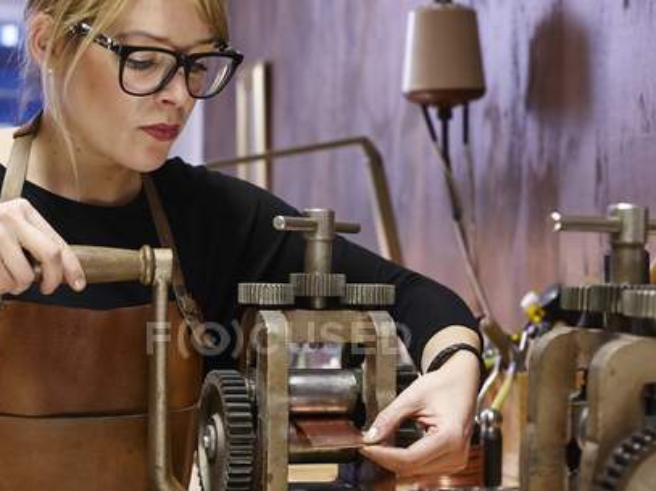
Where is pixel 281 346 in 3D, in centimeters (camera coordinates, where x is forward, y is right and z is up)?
(135, -5, -11)

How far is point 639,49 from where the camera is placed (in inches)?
82.5

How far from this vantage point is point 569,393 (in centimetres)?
120

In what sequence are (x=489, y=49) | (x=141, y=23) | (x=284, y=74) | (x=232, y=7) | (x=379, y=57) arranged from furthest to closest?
(x=232, y=7), (x=284, y=74), (x=379, y=57), (x=489, y=49), (x=141, y=23)

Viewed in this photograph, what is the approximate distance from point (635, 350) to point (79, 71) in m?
0.82

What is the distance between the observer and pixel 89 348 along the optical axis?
161 centimetres

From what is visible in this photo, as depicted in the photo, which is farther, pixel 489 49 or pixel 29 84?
pixel 489 49

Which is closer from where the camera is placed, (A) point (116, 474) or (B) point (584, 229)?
(B) point (584, 229)

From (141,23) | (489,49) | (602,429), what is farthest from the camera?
(489,49)

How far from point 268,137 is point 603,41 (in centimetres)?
257

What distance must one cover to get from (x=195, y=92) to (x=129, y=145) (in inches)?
4.3

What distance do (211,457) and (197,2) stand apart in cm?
58

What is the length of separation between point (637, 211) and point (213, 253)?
0.80 m

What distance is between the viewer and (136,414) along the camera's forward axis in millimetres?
1624

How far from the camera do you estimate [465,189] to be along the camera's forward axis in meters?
2.88

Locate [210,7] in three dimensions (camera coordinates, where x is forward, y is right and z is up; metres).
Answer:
(1.60, -0.15, 0.31)

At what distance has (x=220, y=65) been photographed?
184 centimetres

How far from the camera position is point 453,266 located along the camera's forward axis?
116 inches

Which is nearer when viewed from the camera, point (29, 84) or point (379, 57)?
point (29, 84)

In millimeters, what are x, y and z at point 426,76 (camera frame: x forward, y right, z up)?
(2602, 205, 353)

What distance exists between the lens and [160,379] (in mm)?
1453

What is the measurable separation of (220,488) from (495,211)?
145cm

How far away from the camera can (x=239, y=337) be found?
1671 millimetres
